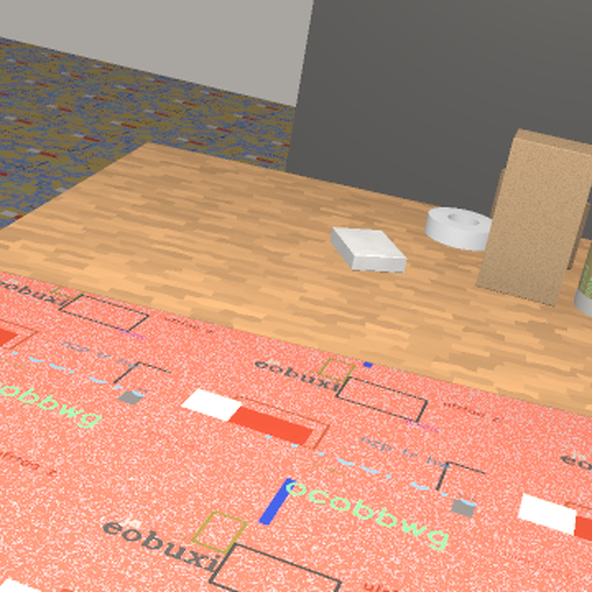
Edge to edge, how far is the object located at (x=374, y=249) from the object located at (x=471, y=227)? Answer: 72 millimetres
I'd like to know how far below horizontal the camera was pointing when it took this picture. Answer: 23°
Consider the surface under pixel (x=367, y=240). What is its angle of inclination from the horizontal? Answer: 0°
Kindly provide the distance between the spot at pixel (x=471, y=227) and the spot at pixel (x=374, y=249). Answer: 141 millimetres
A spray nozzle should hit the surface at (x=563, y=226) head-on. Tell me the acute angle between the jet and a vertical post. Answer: 90°
